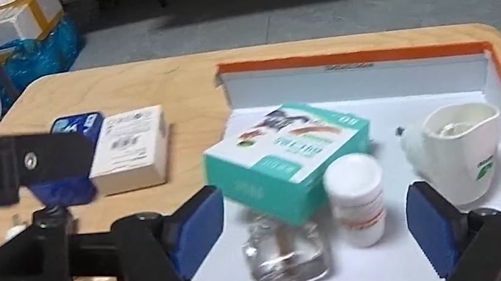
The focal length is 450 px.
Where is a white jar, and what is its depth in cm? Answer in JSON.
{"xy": [353, 177], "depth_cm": 24.6}
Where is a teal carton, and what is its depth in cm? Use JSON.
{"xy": [269, 167], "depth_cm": 25.5}
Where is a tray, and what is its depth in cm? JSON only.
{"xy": [394, 87], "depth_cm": 37.4}
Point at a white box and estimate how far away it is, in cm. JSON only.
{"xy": [131, 145], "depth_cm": 34.9}
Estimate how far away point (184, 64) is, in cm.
48.9
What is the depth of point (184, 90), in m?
0.448
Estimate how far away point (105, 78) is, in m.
0.495
